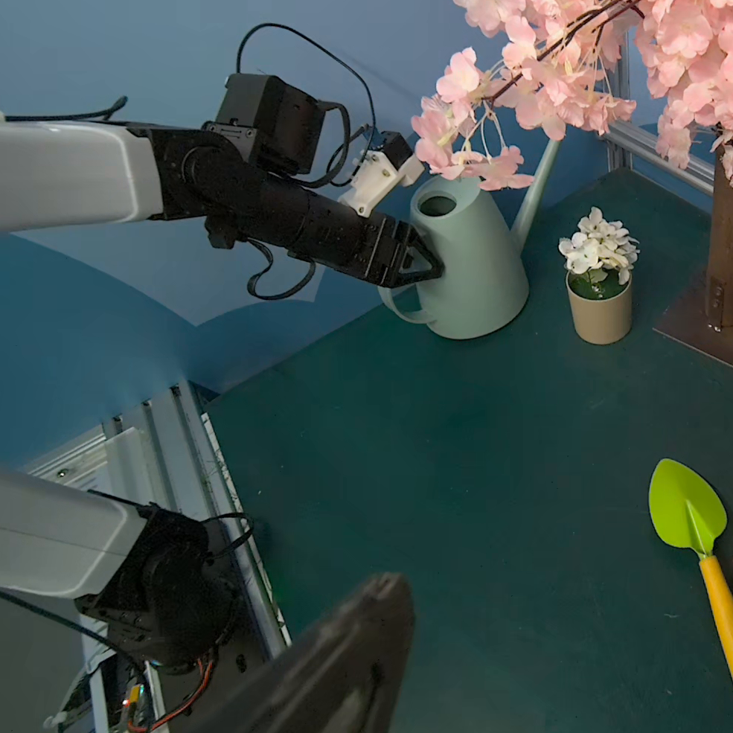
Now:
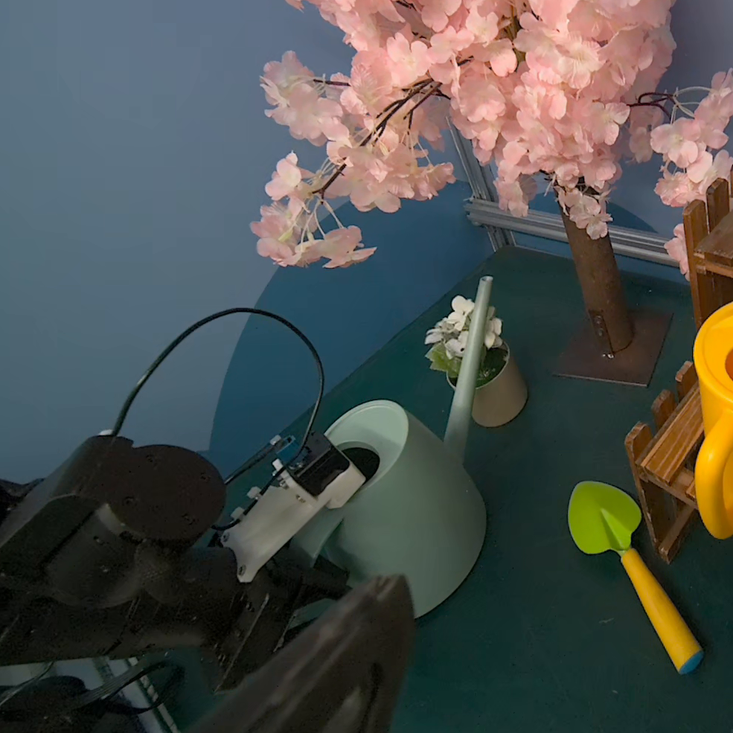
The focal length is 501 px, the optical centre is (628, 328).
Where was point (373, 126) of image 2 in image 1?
[559, 34]
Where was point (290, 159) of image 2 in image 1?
[467, 56]
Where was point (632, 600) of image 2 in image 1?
[703, 608]
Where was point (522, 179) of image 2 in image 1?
[693, 127]
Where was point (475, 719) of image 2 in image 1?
[530, 668]
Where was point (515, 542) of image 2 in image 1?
[591, 501]
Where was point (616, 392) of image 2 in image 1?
[718, 372]
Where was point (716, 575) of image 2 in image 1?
out of view
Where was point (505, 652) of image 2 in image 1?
[567, 611]
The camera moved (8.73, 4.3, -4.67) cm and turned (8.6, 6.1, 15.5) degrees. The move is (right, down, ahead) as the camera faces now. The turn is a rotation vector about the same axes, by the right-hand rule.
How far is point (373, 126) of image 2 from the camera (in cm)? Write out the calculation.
In image 1: (559, 34)
Lens distortion: small, but non-square pixels can throw off triangulation
Depth ≈ 45.8 cm
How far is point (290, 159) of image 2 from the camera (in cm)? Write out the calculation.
In image 1: (467, 56)
Lens distortion: small, but non-square pixels can throw off triangulation
Depth ≈ 42.3 cm
